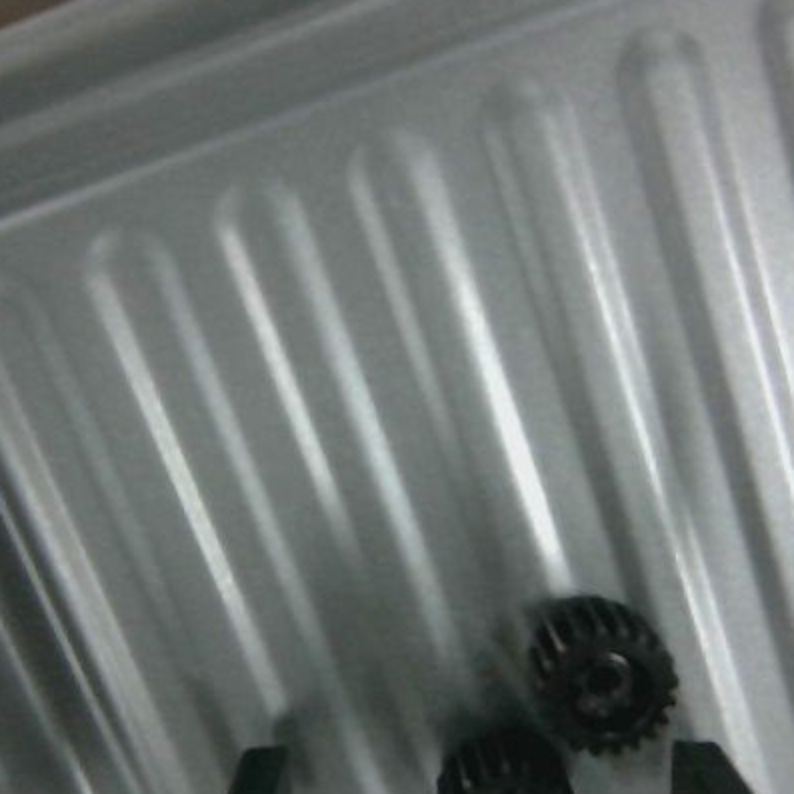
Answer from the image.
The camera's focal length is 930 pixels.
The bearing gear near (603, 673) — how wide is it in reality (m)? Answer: I'd say 0.021m.
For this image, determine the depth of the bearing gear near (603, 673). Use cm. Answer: 14.0cm.
